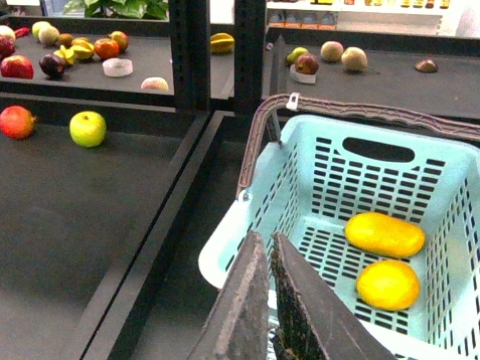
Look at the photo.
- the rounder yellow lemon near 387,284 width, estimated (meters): 0.086
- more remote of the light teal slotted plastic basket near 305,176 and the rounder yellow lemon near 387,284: light teal slotted plastic basket
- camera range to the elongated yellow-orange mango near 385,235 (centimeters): 61.6
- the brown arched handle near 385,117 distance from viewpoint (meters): 0.408
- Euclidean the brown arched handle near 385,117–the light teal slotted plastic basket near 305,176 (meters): 0.292
